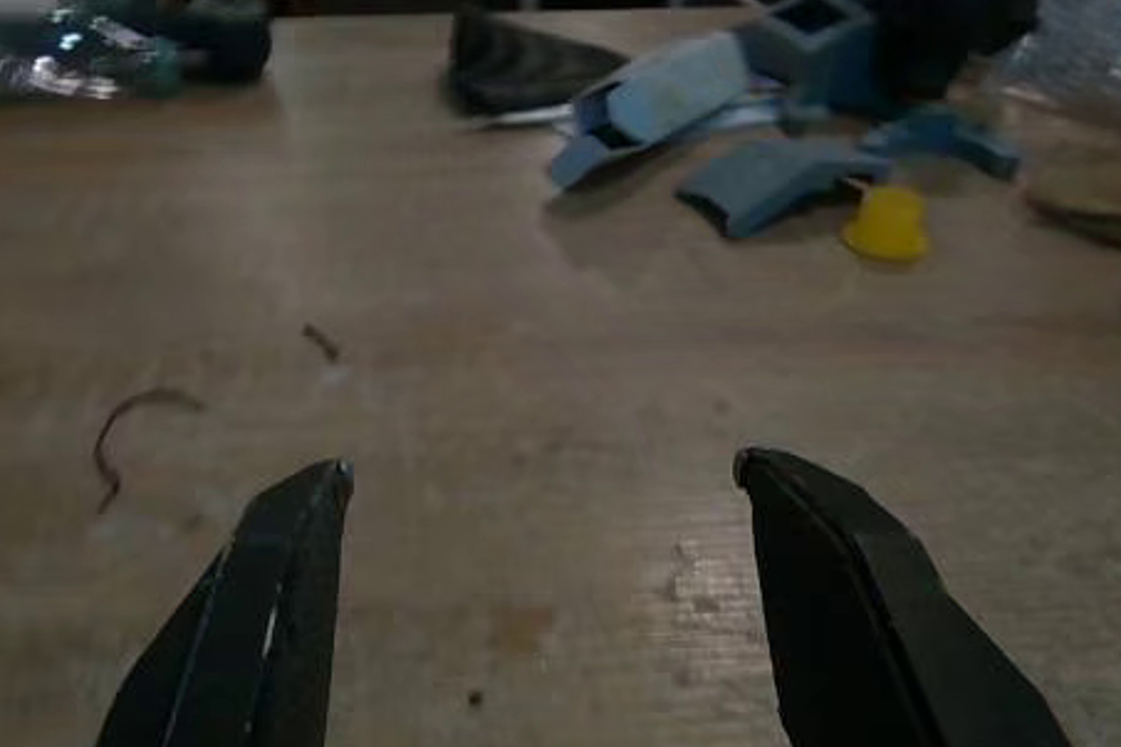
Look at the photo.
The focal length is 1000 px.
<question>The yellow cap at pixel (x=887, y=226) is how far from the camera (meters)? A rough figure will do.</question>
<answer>Somewhere near 0.35 m.</answer>
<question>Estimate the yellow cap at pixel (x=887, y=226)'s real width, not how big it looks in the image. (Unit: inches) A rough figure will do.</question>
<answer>About 1 in.</answer>
